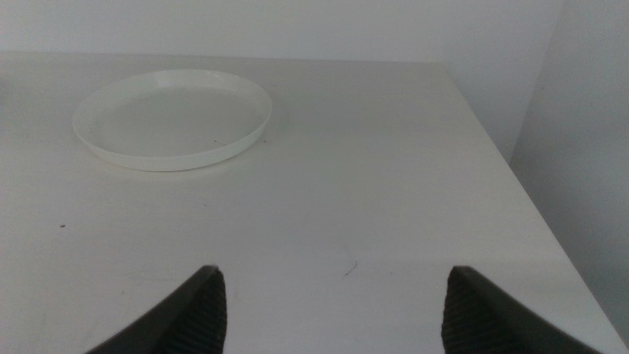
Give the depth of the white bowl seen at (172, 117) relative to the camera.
0.469 m
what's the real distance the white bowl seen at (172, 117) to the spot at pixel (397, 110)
0.245 m
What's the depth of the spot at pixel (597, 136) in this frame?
0.507 m
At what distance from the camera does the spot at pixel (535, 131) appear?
0.639 m
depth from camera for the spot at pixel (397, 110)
0.499 m
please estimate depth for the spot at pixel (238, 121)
0.465 m
